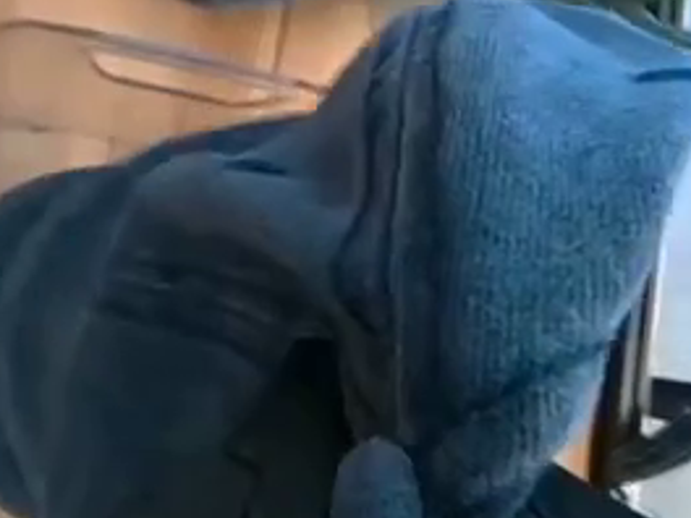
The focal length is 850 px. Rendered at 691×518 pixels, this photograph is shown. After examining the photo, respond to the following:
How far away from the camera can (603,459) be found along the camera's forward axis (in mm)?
506

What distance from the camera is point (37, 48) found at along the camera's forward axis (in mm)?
353

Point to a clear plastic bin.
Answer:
[32,95]

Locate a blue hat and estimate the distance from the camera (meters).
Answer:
[438,249], 0.086 meters

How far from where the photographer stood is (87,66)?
1.195 feet

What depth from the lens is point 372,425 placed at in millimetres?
86

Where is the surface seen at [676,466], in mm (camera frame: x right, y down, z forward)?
(185, 117, 502)

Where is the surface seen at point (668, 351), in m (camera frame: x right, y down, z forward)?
(0.652, 0.188, 1.805)

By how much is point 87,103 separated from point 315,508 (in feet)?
1.088

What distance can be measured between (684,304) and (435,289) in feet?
6.144

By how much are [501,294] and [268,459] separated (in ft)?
0.093

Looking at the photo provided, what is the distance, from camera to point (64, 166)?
0.358 metres

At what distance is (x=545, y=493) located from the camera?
69 mm

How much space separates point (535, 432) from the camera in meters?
0.079

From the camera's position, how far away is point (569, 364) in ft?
0.272

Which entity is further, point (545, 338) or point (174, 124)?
point (174, 124)

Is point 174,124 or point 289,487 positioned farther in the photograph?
point 174,124

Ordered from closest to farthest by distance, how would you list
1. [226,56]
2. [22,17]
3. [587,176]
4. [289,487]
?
[289,487]
[587,176]
[22,17]
[226,56]
